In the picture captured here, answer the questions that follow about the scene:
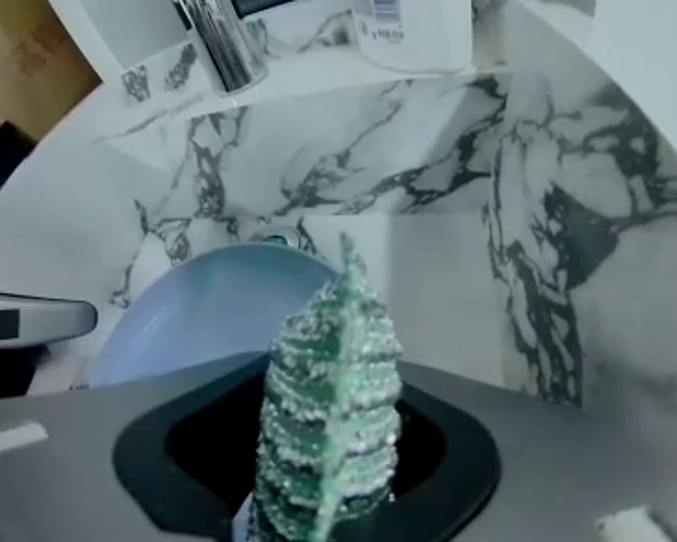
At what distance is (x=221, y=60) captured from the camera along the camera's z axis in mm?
159

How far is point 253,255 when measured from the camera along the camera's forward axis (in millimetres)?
229

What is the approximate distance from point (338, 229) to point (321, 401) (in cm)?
20.5

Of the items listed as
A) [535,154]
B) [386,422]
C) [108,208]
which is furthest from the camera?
[108,208]

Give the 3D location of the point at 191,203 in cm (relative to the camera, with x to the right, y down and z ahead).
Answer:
(-16.7, -7.3, 28.5)

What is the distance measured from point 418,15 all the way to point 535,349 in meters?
0.179

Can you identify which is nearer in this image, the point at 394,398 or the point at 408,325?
the point at 394,398

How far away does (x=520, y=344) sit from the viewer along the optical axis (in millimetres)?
147

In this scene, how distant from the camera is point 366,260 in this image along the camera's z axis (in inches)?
9.37

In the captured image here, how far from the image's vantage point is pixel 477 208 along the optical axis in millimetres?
229

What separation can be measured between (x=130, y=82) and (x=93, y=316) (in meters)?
0.257

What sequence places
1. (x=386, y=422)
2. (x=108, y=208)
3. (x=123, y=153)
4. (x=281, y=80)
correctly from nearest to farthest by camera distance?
(x=386, y=422), (x=281, y=80), (x=123, y=153), (x=108, y=208)

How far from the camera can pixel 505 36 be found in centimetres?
11.1

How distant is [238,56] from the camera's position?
16.0cm

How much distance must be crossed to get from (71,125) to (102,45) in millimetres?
413

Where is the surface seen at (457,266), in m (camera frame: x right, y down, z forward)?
(0.095, -0.002, 0.217)

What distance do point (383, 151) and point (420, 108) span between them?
0.142 ft

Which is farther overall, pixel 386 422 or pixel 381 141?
pixel 381 141

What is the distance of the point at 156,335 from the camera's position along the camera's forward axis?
229 mm

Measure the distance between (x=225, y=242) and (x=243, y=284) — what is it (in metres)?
0.073

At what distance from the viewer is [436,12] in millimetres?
101

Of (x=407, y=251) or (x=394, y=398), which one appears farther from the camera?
(x=407, y=251)

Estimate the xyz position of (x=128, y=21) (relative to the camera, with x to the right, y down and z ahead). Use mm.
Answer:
(-477, -544, 370)
